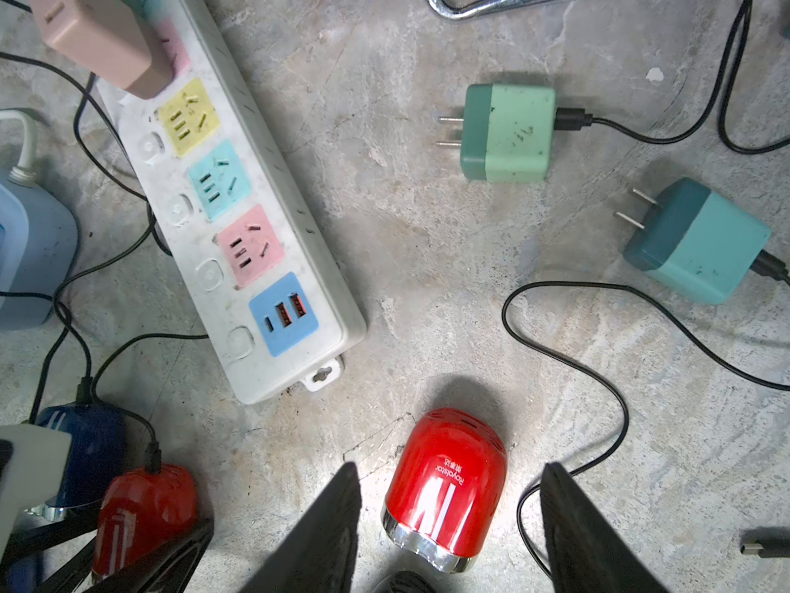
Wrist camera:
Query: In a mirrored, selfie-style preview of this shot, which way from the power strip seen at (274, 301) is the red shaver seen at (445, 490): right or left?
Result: left
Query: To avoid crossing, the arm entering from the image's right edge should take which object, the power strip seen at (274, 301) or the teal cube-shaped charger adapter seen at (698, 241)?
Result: the teal cube-shaped charger adapter
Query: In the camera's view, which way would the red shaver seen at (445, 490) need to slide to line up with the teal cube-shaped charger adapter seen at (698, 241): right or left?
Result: right
